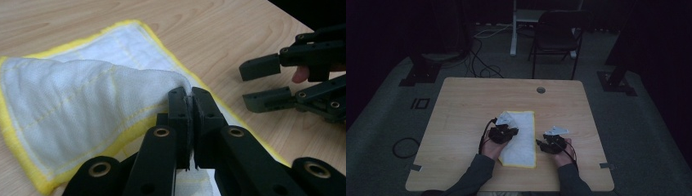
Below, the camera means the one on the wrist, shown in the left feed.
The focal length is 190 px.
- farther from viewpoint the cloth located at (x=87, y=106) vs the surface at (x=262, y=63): The surface at (x=262, y=63).
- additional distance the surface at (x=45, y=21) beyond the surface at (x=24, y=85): 75 mm.
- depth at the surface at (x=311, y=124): 222 mm.
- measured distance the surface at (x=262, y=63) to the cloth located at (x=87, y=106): 175 mm.
